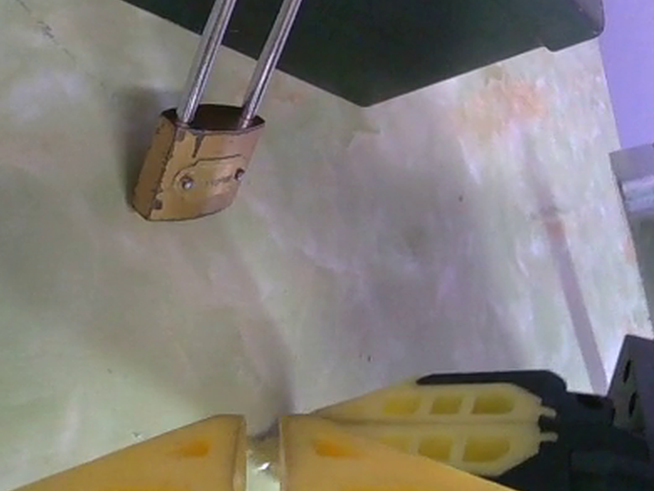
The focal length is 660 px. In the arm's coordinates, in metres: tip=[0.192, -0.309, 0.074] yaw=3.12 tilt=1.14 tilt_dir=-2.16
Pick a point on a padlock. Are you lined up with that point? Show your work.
Padlock: pixel (205, 143)
Where the gripper would land if lowered straight down: (36, 415)
Offset right in the image ≈ 0.019 m
Offset up in the image ≈ 0.059 m
Image right, in the arm's axes = (cos(yaw), sin(yaw)) = (cos(3.12), sin(3.12)) = (-1.000, 0.022)
Image up, in the arm's axes = (-sin(yaw), cos(yaw)) = (-0.022, -1.000)
Move = offset right × image right + offset up × image up = 0.019 × (-1.000, 0.022) + 0.059 × (-0.022, -1.000) = (-0.020, -0.059) m
Target = tip + move = (0.192, -0.309) + (-0.020, -0.059) = (0.172, -0.368) m
Distance to move = √((-0.020)² + (-0.059)²) = 0.062 m
Lined up (within 0.02 m)? 0.062 ≥ 0.02, so no
